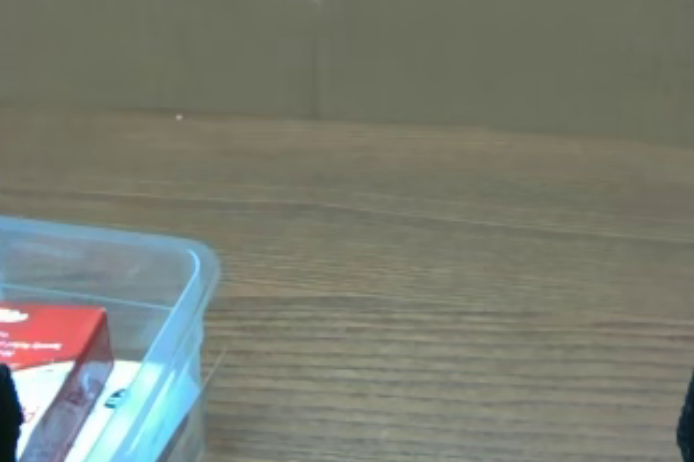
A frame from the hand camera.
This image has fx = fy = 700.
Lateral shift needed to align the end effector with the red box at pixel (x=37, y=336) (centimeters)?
Should be 12.0 centimeters to the left.

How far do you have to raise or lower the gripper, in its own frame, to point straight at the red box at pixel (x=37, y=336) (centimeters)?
Move 11.0 centimeters down.

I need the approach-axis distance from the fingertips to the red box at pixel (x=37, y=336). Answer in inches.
5.7 inches from the fingertips.

